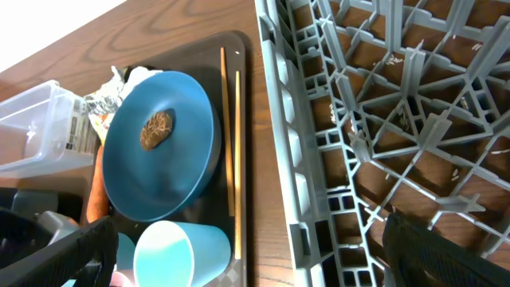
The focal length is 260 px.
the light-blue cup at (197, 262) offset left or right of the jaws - 51 mm to the left.
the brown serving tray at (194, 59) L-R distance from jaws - 95 mm to the left.
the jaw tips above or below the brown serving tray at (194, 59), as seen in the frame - Below.
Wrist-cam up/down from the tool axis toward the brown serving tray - Up.
